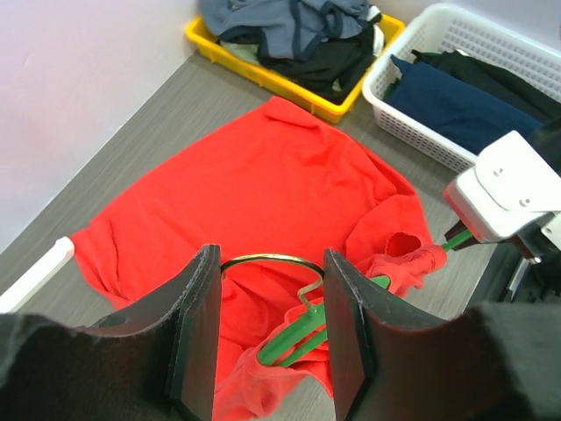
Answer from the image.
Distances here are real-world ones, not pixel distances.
> Determine the distance from pixel (450, 24) to pixel (6, 101).
Estimated: 742 millimetres.
> How much distance separates the camera from pixel (212, 340)?
Close to 112 millimetres.
> Tell me the distance between the camera and pixel (6, 101).
About 490 millimetres.
> What's the camera's distance to pixel (35, 222)?
That's 627 millimetres.
> How far away from the viewer does pixel (450, 24) sit?
Close to 624 millimetres.
> am i right that pixel (181, 375) is further from camera than pixel (191, 113)
Reply YES or NO.
NO
